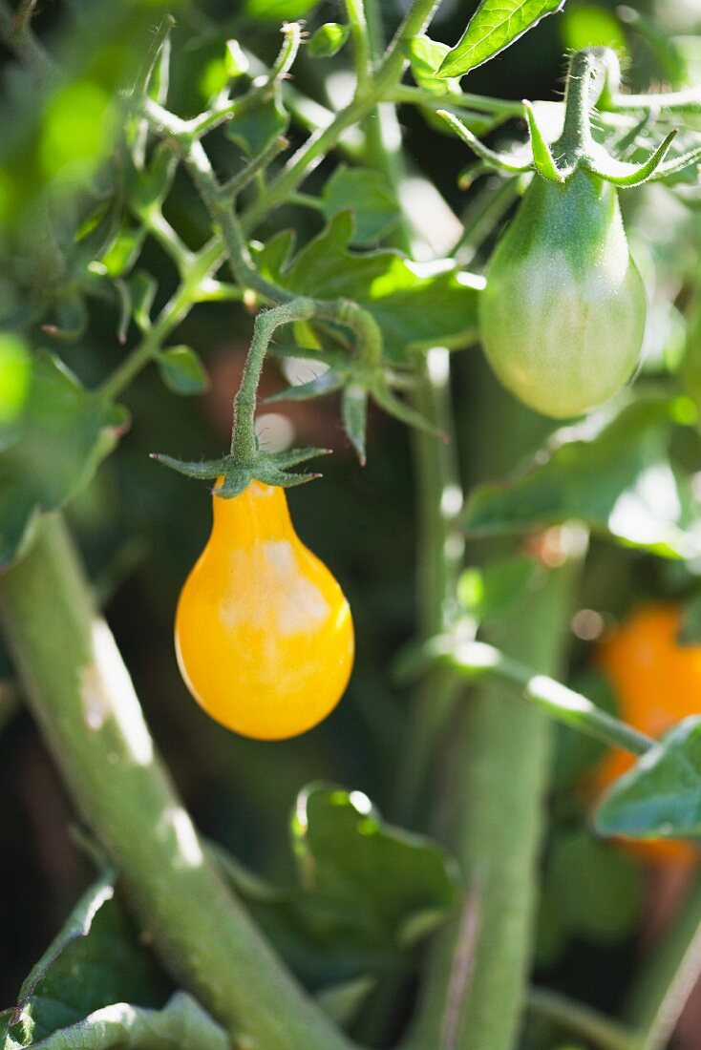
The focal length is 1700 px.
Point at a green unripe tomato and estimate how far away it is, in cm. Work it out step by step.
Pixel: (563, 300)
Edges: (559, 417), (572, 176)
Span in the image = √((572 - 559)² + (417 - 176)²) = 241 px
True span ≈ 4.2 cm
Distance = focal length · true span / span in the image = 1700 · 4.2 / 241 = 29.6 cm
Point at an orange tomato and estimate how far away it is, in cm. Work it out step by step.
Pixel: (262, 621)
Edges: (244, 490), (279, 739)
Span in the image = √((279 - 244)² + (739 - 490)²) = 251 px
True span ≈ 4.4 cm
Distance = focal length · true span / span in the image = 1700 · 4.4 / 251 = 29.8 cm
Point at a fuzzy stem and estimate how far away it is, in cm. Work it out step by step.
Pixel: (580, 102)
Edges: (567, 159), (592, 48)
Span in the image = √((592 - 567)² + (159 - 48)²) = 114 px
True span ≈ 1.9 cm
Distance = focal length · true span / span in the image = 1700 · 1.9 / 114 = 28.3 cm
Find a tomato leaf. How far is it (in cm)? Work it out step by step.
Pixel: (349, 891)
Edges: (254, 915), (452, 861)
Span in the image = √((452 - 254)² + (915 - 861)²) = 205 px
True span ≈ 4.7 cm
Distance = focal length · true span / span in the image = 1700 · 4.7 / 205 = 39.0 cm
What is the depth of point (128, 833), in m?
0.351
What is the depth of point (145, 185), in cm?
30.8
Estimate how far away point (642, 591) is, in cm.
47.6
